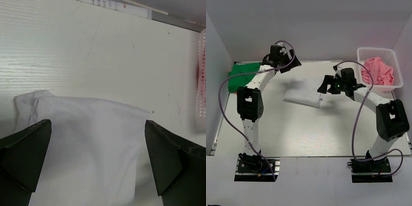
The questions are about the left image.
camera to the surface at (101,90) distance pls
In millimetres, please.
~323 millimetres
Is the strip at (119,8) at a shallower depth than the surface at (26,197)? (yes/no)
No
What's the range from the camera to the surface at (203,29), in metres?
~0.491 metres
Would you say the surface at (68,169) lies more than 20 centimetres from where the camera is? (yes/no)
Yes
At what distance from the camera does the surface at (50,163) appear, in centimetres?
~27.6 centimetres
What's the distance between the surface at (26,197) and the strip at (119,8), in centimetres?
~35.4 centimetres
